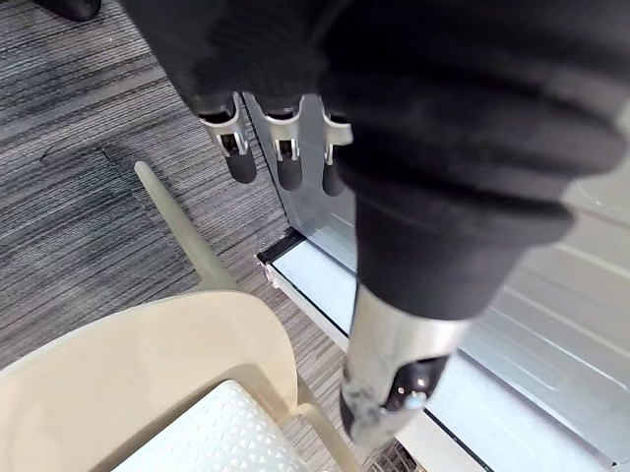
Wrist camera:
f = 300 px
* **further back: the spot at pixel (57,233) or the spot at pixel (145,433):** the spot at pixel (57,233)
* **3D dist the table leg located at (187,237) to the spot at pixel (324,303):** 36.3 cm
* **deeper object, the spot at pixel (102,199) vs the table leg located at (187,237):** the spot at pixel (102,199)
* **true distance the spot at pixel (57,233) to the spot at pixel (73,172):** 10.5 cm
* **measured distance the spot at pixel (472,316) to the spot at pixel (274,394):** 35.8 cm
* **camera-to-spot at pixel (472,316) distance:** 6.0 cm
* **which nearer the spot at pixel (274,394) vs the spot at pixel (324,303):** the spot at pixel (274,394)
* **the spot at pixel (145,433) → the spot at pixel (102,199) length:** 40.2 cm
